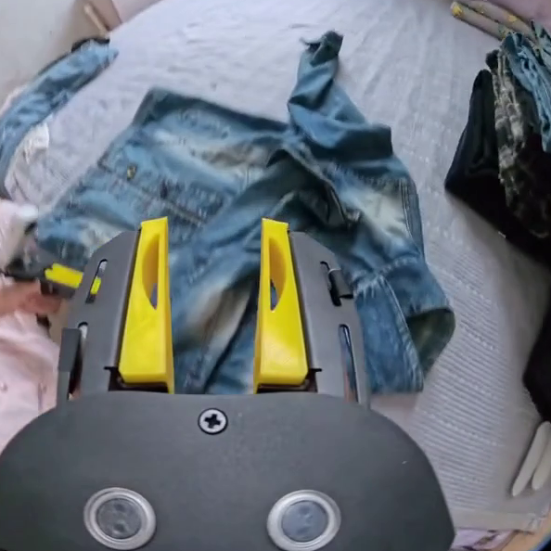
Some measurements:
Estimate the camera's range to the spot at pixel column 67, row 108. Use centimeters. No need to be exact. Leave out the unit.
58
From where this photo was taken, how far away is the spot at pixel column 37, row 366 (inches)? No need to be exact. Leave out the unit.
15
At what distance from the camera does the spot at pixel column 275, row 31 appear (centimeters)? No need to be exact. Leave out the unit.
67
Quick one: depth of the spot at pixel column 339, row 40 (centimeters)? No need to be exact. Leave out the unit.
52
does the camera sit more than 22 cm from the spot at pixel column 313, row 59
yep
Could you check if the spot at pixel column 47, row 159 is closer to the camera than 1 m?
yep
